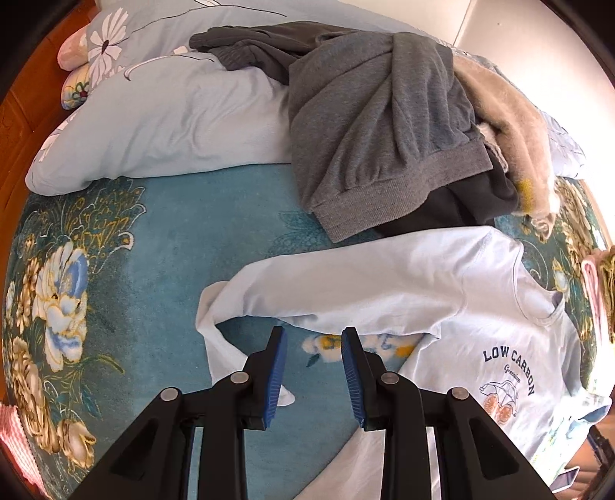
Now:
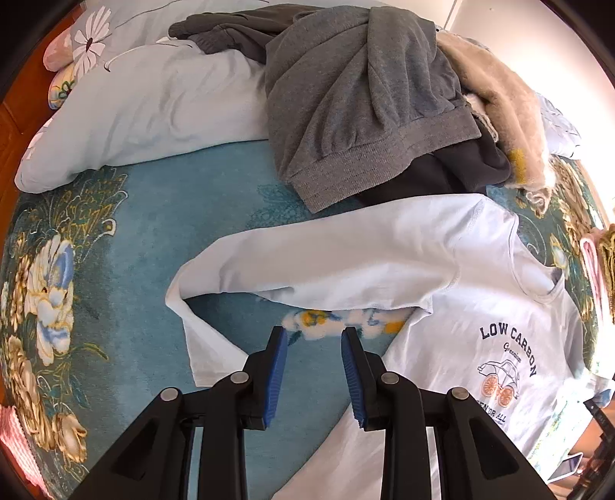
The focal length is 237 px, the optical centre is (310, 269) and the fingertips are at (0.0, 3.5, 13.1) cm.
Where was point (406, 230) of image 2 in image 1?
[420, 261]
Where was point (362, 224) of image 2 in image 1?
[379, 255]
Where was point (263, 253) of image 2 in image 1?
[287, 280]
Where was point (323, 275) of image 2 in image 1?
[343, 303]
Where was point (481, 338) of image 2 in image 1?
[484, 361]
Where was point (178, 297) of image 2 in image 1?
[212, 324]
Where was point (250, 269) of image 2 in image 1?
[274, 294]
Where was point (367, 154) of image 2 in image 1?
[389, 189]
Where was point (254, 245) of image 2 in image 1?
[277, 272]
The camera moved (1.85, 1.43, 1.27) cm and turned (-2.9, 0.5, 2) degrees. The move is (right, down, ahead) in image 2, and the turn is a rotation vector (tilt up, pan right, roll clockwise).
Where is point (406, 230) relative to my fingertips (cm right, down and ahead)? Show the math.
In image 1: (420, 261)
Lens distortion: too large to triangulate
Estimated depth ≈ 22.6 cm
Right of the camera ≈ 9.9 cm
Down from the camera ≈ -3.9 cm
From the fingertips = (right, down, depth) - fingertips = (9.9, -3.9, 22.6) - (0.0, 3.5, 13.1) = (9.9, -7.4, 9.5) cm
Between the fingers? no
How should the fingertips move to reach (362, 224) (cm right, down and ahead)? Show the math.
In image 1: (379, 255)
Lens distortion: small
With the camera's turn undone = (379, 255) rotated by (2.9, -0.5, -2) degrees = (376, 241)
Shift in y = 241 - 224 = 17 px
Pixels from centre = 241 - 269 = -28 px
Depth = (focal length · move down - pixels from centre · move ahead) / shift = (237 · 1.43 - (-28) · 1.27) / 17 = (338.91 - (-35.56)) / 17 = 374.47 / 17 = 22.0 cm
Right of the camera ≈ 5.0 cm
Down from the camera ≈ -4.3 cm
From the fingertips = (right, down, depth) - fingertips = (5.0, -4.3, 22.0) - (0.0, 3.5, 13.1) = (5.0, -7.8, 8.9) cm
Between the fingers? no
